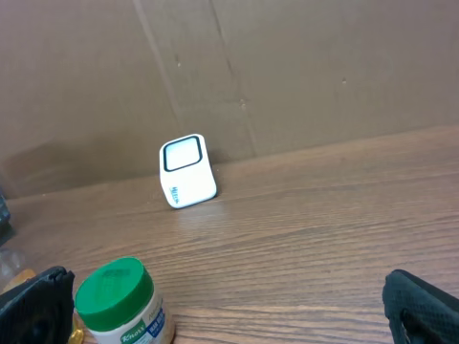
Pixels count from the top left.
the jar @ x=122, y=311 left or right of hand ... Left.
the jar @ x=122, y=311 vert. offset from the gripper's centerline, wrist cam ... Down: 14.2 cm.
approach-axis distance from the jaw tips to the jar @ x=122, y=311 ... 11.1 cm.
